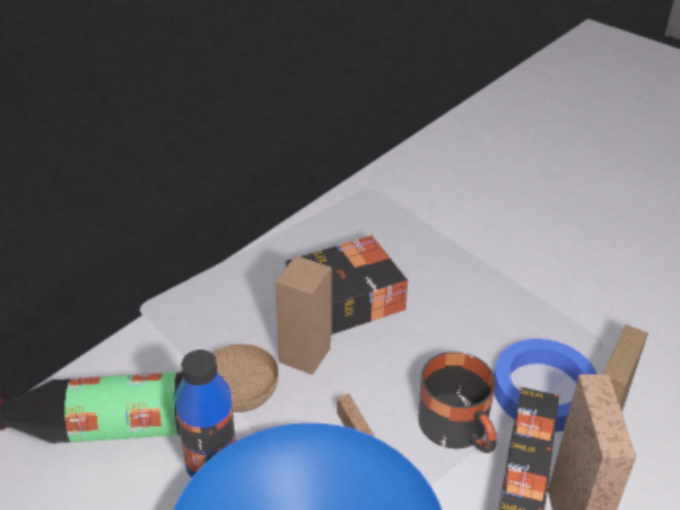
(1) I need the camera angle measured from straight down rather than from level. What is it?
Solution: About 49 degrees.
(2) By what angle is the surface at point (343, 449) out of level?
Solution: About 49 degrees.
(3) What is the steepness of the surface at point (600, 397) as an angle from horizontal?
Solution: About 0 degrees.
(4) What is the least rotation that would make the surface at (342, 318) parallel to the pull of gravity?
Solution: About 0 degrees.
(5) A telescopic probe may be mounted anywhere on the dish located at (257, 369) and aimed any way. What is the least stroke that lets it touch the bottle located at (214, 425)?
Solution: About 31 mm.
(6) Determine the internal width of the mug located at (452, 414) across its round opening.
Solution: About 67 mm.
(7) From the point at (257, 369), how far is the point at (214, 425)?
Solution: About 159 mm.
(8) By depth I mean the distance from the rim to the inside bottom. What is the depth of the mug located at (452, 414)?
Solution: About 60 mm.
